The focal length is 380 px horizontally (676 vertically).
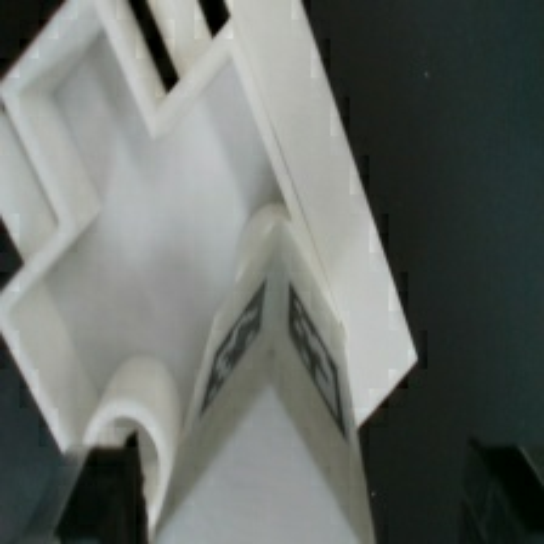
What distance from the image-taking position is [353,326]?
0.469 feet

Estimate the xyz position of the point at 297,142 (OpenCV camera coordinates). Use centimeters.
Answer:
(0.7, -2.4, 13.2)

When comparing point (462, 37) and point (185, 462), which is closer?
point (185, 462)

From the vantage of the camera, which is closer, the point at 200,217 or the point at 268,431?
the point at 268,431

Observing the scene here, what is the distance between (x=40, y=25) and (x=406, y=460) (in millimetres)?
189

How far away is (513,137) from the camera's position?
167 mm

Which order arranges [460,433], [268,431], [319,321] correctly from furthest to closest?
[460,433] → [319,321] → [268,431]

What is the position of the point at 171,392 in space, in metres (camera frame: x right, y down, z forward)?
(-0.044, 0.030, 0.162)

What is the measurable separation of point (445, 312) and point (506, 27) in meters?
0.072

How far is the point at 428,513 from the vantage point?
189 millimetres

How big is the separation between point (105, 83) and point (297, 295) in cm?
9.7

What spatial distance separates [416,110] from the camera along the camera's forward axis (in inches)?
6.38

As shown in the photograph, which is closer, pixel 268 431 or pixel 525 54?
pixel 268 431

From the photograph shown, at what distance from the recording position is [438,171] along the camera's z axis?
166 millimetres

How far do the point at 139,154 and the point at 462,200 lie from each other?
0.452ft

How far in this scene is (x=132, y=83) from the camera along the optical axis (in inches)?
4.99

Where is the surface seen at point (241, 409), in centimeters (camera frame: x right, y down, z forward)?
(-0.6, 1.4, 6.9)

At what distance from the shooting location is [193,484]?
0.070 meters

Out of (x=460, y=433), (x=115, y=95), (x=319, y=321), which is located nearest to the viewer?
(x=319, y=321)

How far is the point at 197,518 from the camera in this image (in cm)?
7.0

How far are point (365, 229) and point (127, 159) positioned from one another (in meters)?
0.095

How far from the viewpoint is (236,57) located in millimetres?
128

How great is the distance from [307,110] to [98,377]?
0.362 ft
